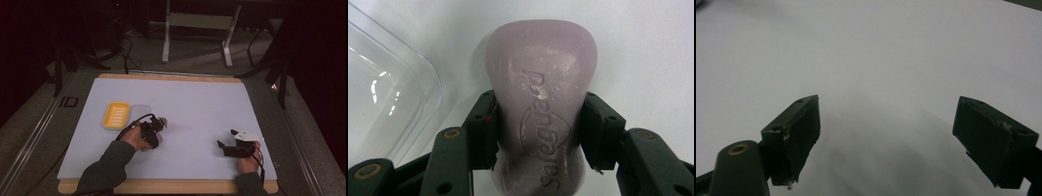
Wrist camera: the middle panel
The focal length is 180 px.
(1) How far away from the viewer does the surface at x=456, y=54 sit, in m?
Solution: 0.102 m
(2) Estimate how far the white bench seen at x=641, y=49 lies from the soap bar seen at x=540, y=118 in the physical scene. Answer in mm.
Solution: 78 mm
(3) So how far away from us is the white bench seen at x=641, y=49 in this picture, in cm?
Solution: 10.1 cm
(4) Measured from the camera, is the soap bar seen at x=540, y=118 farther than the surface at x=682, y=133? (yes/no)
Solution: no
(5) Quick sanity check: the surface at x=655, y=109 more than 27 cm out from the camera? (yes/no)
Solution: no
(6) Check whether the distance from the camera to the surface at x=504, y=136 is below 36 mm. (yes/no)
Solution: no
